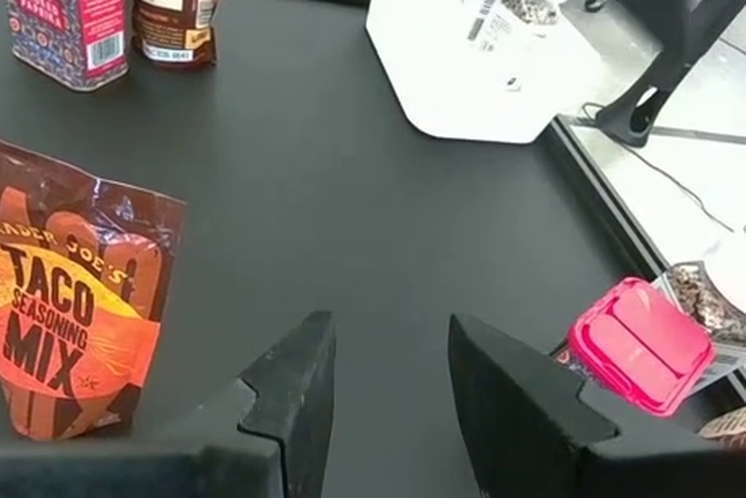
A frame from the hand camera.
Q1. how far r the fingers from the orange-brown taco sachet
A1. 0.128 meters.

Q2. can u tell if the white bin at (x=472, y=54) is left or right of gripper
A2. Right.

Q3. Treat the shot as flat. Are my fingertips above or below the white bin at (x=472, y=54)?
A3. Below.

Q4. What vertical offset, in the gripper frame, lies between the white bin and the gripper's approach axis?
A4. 0.049 meters up.

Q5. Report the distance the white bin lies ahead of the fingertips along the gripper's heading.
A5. 0.292 meters.

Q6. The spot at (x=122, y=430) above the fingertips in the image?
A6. No.

